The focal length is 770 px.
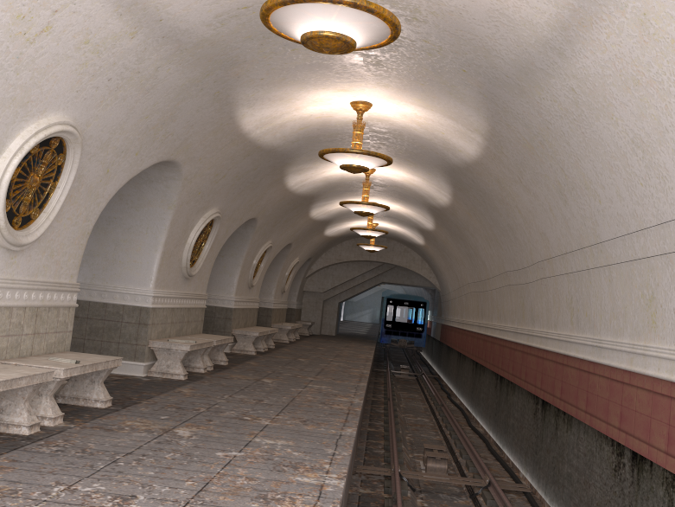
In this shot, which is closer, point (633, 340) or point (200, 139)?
point (633, 340)

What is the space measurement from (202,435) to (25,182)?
270 cm

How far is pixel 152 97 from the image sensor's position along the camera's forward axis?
769 cm

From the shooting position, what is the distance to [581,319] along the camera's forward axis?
8790mm

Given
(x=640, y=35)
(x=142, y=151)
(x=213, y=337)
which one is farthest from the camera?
(x=213, y=337)

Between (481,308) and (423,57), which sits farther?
(481,308)

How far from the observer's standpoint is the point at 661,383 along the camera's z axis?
6.17 m

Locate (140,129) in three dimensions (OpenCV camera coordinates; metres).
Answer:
(-2.07, -1.30, 8.07)

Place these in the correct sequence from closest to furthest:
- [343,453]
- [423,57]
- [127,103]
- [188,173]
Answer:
[343,453], [127,103], [423,57], [188,173]

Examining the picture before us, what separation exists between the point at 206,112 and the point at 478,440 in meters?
8.87

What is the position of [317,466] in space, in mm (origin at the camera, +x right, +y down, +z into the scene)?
(-157, 1690, 6109)

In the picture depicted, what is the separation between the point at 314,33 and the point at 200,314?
934 cm

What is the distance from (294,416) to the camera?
28.2 ft

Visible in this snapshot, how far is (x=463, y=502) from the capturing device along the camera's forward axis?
10230mm

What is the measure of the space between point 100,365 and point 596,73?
523 cm

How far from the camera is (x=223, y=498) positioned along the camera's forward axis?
192 inches

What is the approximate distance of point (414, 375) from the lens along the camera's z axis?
29.8 m

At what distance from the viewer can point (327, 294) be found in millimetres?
31047

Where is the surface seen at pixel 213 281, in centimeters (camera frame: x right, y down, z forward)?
(-273, 62, 1699)

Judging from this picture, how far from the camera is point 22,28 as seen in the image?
534 centimetres

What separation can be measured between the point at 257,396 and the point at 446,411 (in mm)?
8656

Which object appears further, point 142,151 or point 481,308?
point 481,308

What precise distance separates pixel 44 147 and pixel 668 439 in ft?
18.5
